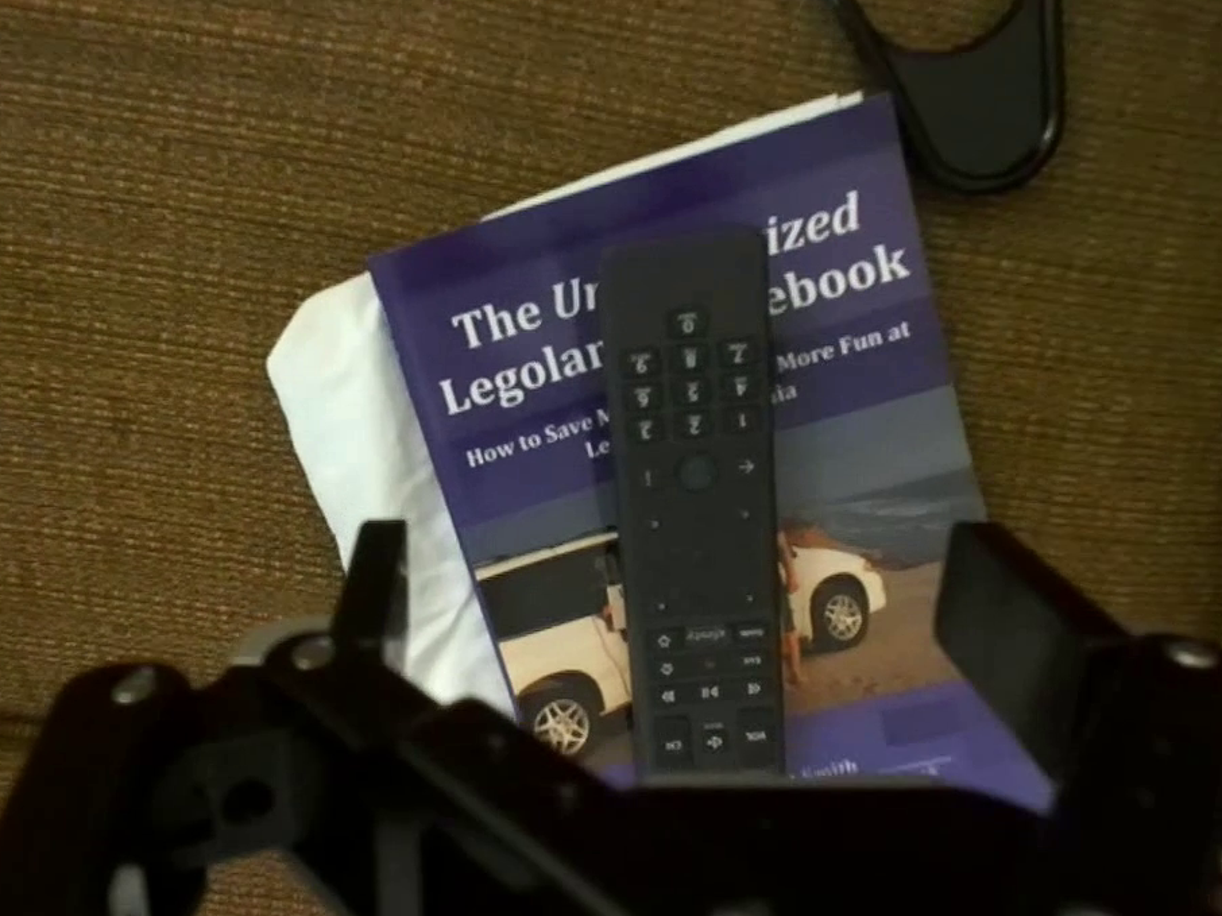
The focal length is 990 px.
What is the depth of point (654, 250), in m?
0.264
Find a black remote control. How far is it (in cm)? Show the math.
Pixel: (683, 308)
Endpoints: (620, 509), (775, 502)
Size in pixels = √((775 - 620)² + (509 - 502)²) = 155 px
Physical size ≈ 4.4 cm
Depth = focal length · physical size / size in pixels = 990 · 4.4 / 155 = 28.1 cm
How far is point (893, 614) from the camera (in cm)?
30.7
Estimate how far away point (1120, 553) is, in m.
0.319
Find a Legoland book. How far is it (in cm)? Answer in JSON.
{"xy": [491, 292], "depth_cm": 29.0}
